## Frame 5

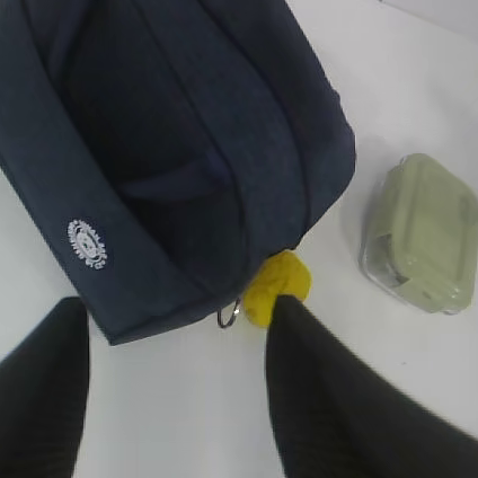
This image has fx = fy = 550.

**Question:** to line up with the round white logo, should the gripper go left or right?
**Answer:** left

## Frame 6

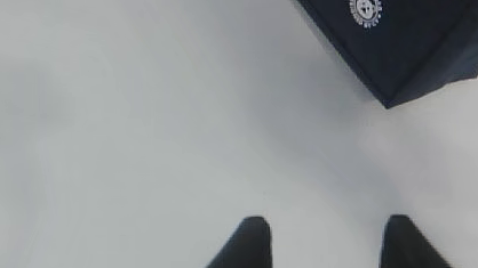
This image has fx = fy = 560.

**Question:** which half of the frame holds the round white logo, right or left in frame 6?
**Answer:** right

